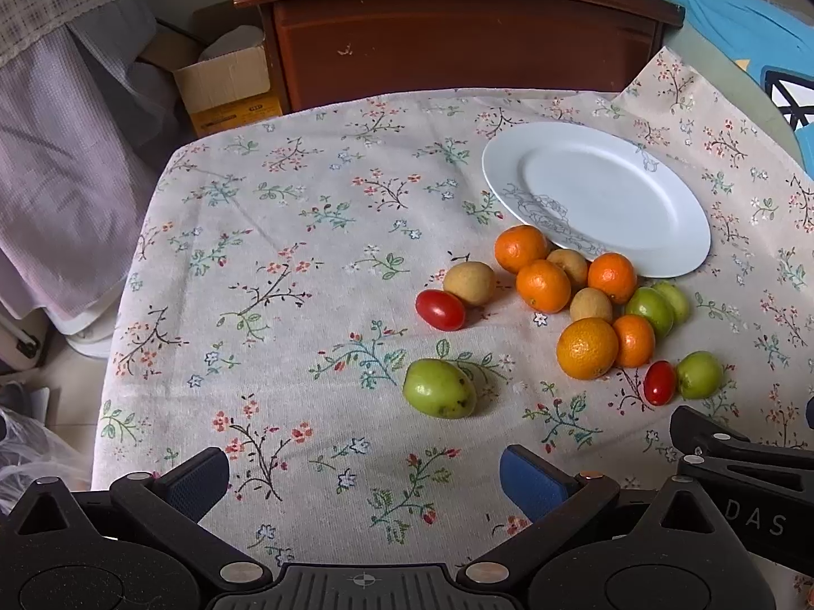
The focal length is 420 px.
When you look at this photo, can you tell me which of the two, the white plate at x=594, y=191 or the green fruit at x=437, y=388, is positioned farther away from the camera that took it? The white plate.
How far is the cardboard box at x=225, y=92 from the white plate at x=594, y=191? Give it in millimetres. 458 mm.
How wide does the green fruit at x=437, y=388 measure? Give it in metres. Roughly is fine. 0.03 m.
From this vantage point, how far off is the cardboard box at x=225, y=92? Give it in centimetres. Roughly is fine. 46 cm.
